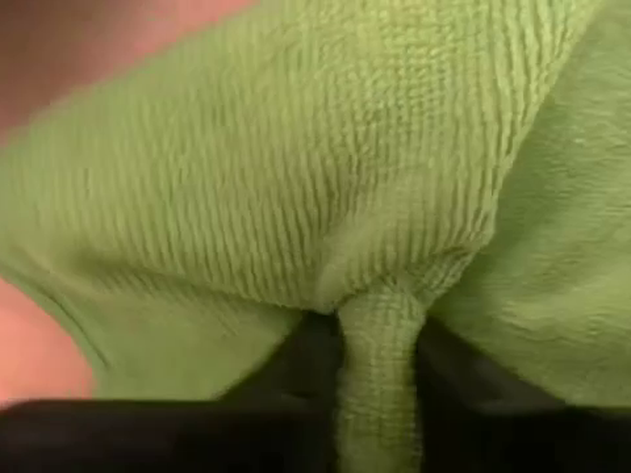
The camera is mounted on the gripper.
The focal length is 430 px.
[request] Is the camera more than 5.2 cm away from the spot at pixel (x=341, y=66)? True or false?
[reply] true
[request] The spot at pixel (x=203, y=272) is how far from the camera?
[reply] 9.3 cm
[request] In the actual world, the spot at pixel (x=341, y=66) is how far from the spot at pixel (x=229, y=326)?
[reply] 6.2 cm
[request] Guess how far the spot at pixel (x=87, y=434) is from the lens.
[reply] 3.5 cm
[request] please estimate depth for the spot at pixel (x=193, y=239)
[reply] 9.0 cm
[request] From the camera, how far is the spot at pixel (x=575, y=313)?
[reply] 9.1 cm
